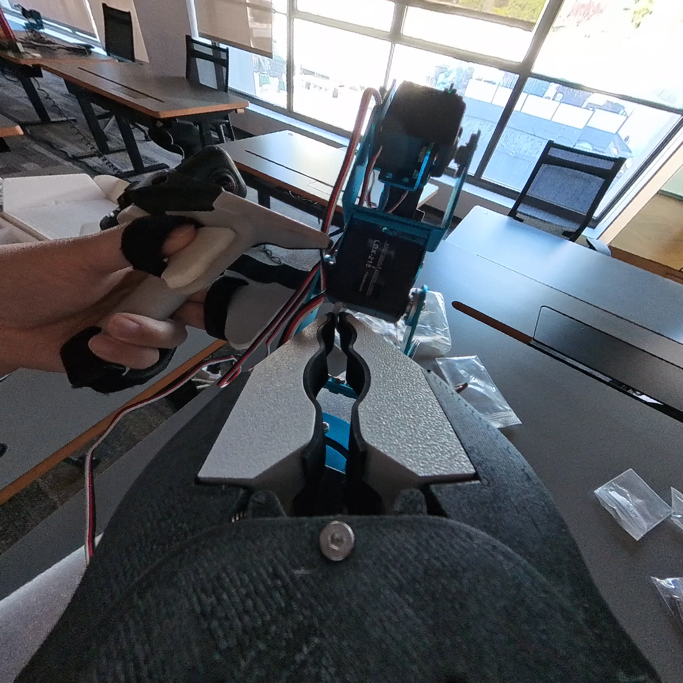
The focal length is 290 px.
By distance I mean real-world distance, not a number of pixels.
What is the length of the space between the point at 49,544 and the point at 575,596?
284 mm

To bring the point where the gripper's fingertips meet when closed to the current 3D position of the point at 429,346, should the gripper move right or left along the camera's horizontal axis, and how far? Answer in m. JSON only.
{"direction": "right", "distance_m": 0.111}

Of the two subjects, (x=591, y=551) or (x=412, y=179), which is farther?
(x=591, y=551)

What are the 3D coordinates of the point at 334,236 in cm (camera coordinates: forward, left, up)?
(249.9, 6.0, 92.0)

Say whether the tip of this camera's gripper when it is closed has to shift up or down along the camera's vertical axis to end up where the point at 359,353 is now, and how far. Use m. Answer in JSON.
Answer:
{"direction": "down", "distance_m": 0.017}

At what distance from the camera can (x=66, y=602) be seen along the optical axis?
0.169 metres

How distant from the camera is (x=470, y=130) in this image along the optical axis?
9.081ft

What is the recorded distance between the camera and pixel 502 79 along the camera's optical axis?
8.064 feet

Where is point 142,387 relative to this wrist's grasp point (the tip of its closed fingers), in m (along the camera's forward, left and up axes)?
(0.471, 0.432, -0.113)

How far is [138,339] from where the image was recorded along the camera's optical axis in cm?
15.9

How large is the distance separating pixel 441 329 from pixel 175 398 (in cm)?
78.9

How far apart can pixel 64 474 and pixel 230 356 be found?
3.885 ft

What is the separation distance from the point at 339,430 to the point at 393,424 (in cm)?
11.5

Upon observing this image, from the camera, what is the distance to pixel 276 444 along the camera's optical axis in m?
0.072

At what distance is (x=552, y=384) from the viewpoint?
34.7 centimetres

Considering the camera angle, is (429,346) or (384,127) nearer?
(384,127)

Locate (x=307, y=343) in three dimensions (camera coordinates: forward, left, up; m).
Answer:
(0.109, 0.013, -0.001)

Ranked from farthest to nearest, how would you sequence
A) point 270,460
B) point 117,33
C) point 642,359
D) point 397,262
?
point 117,33 > point 642,359 > point 397,262 > point 270,460

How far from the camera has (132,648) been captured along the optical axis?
0.039m

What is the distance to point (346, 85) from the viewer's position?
312.4 cm

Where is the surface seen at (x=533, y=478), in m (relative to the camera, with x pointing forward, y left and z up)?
(0.064, -0.043, -0.031)

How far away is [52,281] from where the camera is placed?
0.462 feet

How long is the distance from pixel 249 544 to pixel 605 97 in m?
3.559

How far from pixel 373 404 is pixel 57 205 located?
131.8 cm

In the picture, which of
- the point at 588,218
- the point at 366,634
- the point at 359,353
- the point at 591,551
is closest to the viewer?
the point at 366,634

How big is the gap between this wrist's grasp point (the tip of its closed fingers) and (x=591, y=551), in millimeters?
287
